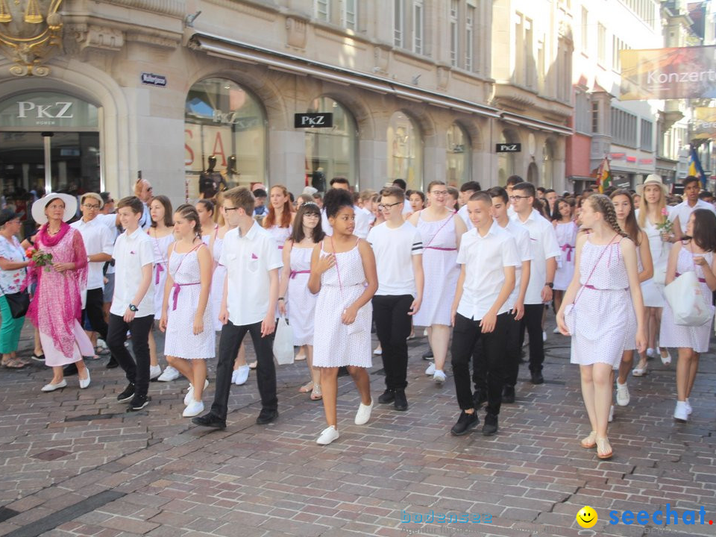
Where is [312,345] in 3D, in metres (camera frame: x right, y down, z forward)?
(-0.44, 0.74, 7.73)

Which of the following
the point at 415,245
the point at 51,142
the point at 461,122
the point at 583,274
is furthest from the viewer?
the point at 461,122

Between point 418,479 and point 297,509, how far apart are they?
2.95 feet

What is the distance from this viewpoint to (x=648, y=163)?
52.8 meters

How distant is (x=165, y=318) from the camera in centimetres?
716

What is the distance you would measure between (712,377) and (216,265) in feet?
17.3

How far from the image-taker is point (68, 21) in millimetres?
12906

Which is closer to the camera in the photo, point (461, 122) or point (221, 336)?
point (221, 336)

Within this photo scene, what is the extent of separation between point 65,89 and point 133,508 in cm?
1112

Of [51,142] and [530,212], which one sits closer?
[530,212]

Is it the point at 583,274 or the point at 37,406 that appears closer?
the point at 583,274

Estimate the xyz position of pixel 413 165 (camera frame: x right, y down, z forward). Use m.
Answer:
(1.71, -3.15, 24.90)

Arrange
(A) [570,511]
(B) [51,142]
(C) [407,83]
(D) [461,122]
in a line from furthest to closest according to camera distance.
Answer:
1. (D) [461,122]
2. (C) [407,83]
3. (B) [51,142]
4. (A) [570,511]

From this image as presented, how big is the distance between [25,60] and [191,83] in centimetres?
319

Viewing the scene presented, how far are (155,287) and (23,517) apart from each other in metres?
3.70

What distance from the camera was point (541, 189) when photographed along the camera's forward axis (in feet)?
53.8

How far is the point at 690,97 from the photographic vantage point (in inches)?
883

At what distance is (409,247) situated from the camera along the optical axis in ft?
23.6

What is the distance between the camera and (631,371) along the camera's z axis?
28.8 ft

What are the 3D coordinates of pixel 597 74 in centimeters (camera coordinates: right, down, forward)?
(1323, -1076, 4497)

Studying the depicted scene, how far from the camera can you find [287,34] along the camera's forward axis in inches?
699

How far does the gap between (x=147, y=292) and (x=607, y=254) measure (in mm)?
3884

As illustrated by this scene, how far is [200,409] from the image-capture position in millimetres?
6892
